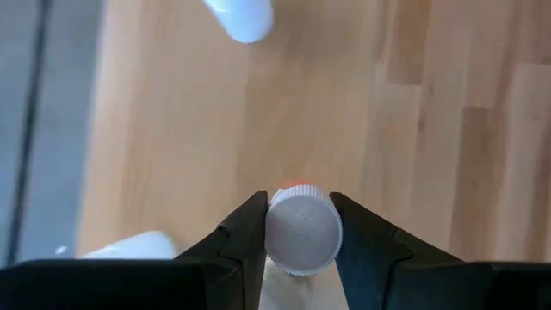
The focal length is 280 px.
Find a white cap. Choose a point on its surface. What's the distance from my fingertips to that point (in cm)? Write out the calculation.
Where the fingertips would meet: at (303, 206), depth ≈ 11.0 cm
White cap: at (303, 241), depth ≈ 8.7 cm
Forward = object depth - fingertip depth = 8.7 - 11.0 = -2.3 cm
Right of the fingertips ≈ -0.2 cm
Down from the fingertips ≈ 0.7 cm
Total distance = √(forward² + right² + down²) = √((-2.3)² + (-0.2)² + 0.7²) = 2.4 cm
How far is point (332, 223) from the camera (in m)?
0.09
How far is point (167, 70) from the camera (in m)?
0.19
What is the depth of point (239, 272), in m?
0.05
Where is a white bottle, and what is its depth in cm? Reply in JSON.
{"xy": [244, 15], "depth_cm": 15.5}
